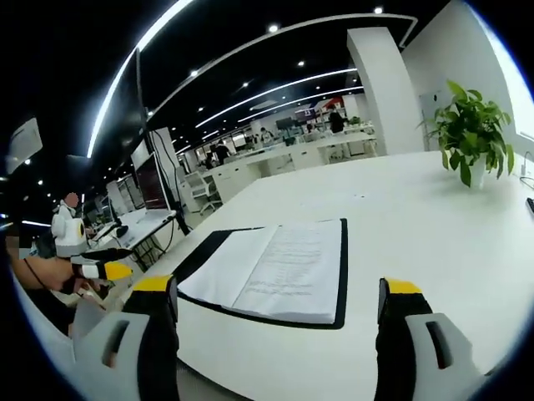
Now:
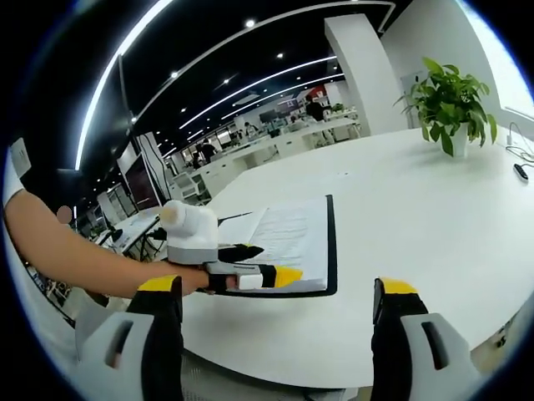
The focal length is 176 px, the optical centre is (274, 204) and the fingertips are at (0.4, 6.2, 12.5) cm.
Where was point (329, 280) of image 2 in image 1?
[337, 313]
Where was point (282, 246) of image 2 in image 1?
[292, 272]
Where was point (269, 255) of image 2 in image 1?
[278, 279]
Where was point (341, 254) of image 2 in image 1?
[352, 286]
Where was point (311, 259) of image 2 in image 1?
[322, 290]
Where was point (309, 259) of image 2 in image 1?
[320, 289]
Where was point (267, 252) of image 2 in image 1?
[276, 276]
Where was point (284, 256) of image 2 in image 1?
[294, 282]
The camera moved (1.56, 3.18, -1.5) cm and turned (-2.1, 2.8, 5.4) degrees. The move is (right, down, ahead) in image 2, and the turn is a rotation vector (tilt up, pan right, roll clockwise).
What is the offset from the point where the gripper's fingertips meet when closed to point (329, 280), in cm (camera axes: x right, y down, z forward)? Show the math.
Match in image 1: (337, 313)
Lens distortion: too large to triangulate
Depth ≈ 24.9 cm
Right of the camera ≈ 8.6 cm
Down from the camera ≈ 11.9 cm
Offset = (right, down, depth) - fingertips = (8.6, 11.9, 24.9) - (0.4, 6.2, 12.5) = (8.2, 5.7, 12.4) cm
Would the fingertips close on that exact spot? no
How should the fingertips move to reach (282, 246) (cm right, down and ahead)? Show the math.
Match in image 1: (292, 272)
Lens distortion: too large to triangulate
Depth ≈ 35.6 cm
Right of the camera ≈ 1.7 cm
Down from the camera ≈ 8.8 cm
Offset = (right, down, depth) - fingertips = (1.7, 8.8, 35.6) - (0.4, 6.2, 12.5) = (1.3, 2.6, 23.1) cm
Would the fingertips close on that exact spot? no
